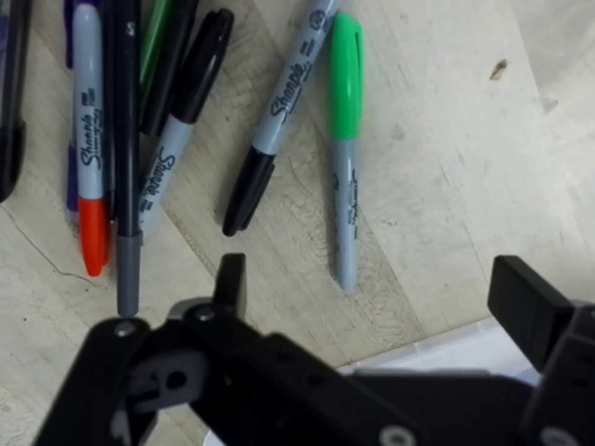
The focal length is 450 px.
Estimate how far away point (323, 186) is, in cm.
22.7
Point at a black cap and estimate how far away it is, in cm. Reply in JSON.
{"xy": [195, 79], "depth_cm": 19.6}
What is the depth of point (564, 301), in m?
0.127
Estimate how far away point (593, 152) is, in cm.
20.7
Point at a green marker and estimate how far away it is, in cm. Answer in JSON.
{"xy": [346, 30], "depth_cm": 18.4}
